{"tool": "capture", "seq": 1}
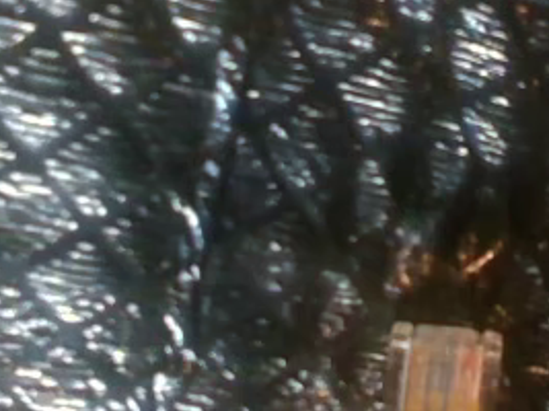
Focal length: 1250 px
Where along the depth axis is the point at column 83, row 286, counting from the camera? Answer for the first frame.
12.3 cm
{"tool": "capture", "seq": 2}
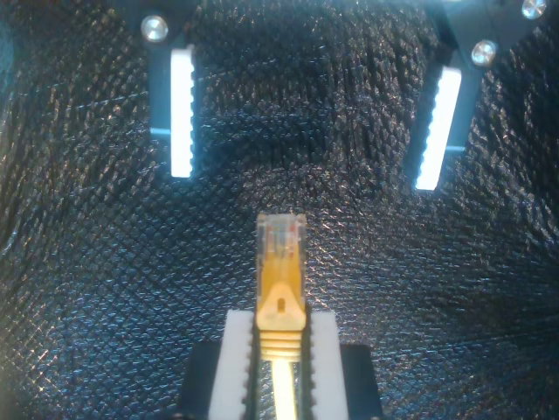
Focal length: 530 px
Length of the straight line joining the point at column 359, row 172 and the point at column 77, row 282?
25.4 cm
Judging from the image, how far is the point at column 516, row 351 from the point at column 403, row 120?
21.8 cm
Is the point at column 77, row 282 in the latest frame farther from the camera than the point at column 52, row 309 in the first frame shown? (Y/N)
Y
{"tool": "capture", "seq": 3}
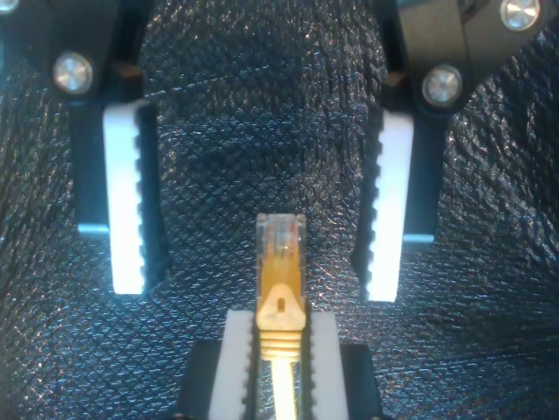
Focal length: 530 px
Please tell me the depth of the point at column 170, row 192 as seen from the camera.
44.1 cm
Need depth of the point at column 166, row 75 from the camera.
44.0 cm
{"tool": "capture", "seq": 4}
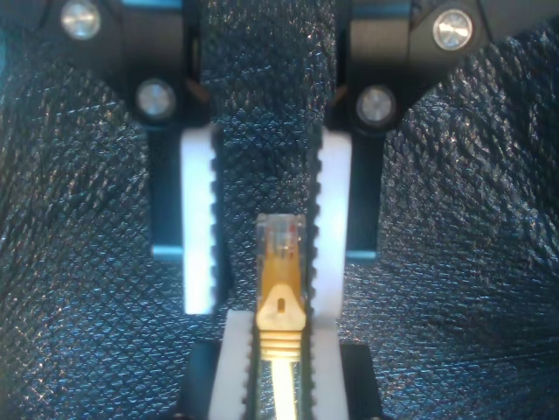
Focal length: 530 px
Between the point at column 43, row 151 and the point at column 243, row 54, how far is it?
18.2 cm
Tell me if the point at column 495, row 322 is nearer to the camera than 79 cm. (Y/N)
Y
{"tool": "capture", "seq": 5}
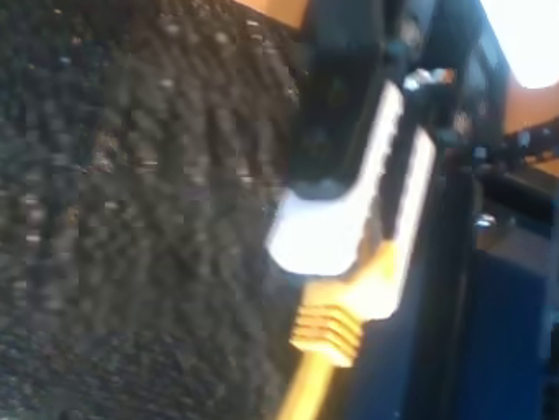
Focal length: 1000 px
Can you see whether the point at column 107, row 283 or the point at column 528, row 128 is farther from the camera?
the point at column 528, row 128
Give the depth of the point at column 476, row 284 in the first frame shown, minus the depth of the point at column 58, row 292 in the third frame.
-31.0 cm
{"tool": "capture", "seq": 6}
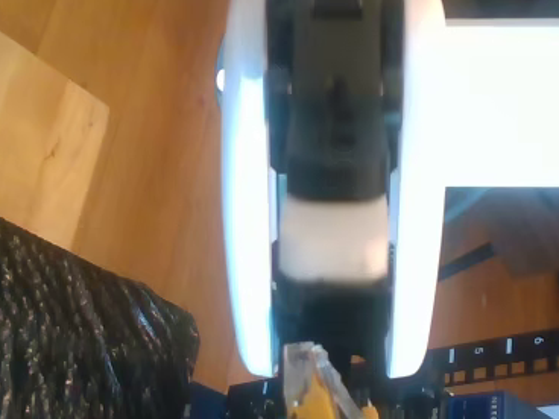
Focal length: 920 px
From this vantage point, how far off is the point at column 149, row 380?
64.2 cm
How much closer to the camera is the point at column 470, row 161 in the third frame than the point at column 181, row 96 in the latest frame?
162.9 cm
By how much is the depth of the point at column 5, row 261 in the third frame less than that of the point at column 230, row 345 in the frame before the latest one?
14.8 cm
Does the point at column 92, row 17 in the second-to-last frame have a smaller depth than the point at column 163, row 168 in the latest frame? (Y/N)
Y
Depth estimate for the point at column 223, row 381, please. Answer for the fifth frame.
58.3 cm
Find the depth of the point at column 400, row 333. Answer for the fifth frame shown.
71.5 cm
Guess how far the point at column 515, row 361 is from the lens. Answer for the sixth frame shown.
59.3 cm
